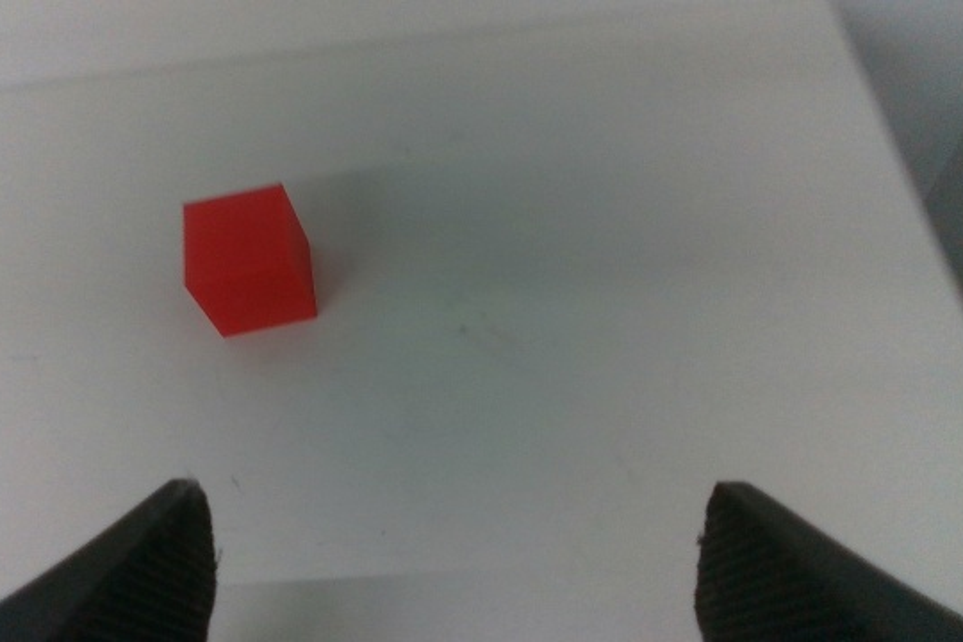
Prompt: Looking at this frame, should the TCP go left to align with the red cube? Write 1 for yes and 0 for no.
Response: 1

Prompt: For this image, determine the depth of the red cube. Use a full sentence.
Response: The distance between the lens and the red cube is 367 millimetres.

